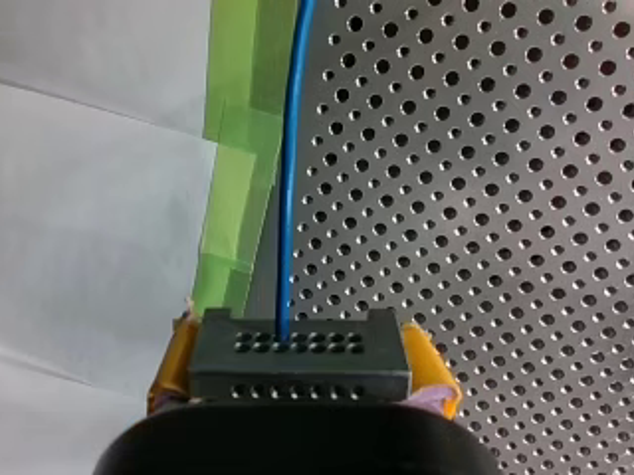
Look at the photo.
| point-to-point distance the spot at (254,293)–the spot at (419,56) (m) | 0.194 |
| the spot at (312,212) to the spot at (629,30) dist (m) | 0.204 |
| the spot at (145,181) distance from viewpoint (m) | 0.404 |
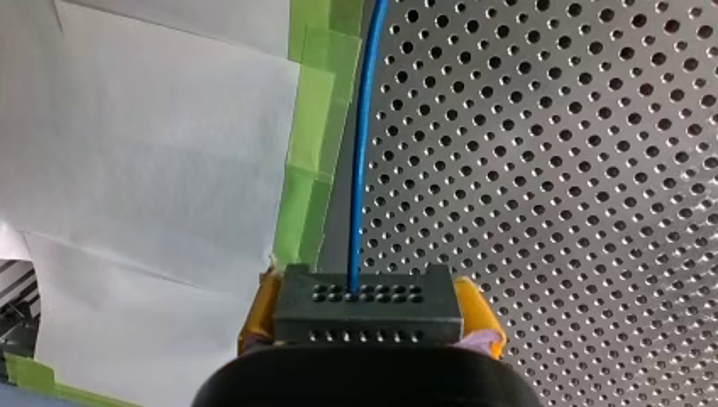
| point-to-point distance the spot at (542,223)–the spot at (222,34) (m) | 0.278 |
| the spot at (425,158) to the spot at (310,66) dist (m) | 0.108 |
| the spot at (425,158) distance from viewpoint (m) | 0.386 |
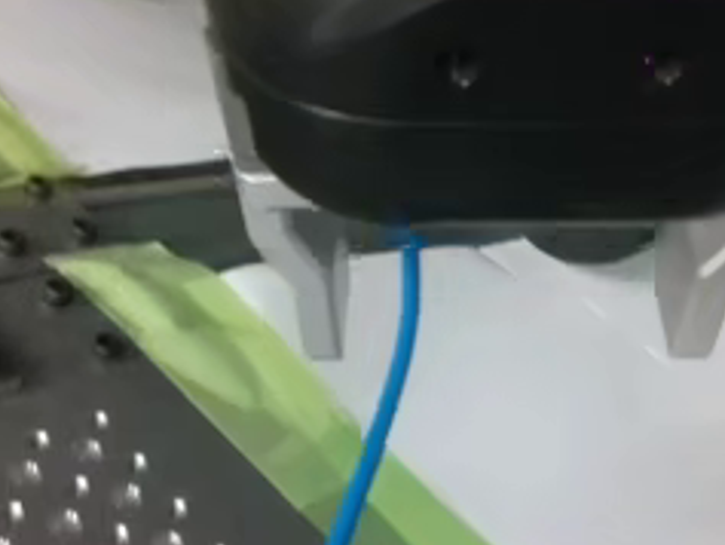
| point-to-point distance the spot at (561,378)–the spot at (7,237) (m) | 0.242 |
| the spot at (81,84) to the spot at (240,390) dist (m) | 0.223 |
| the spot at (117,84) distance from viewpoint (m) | 0.495 |
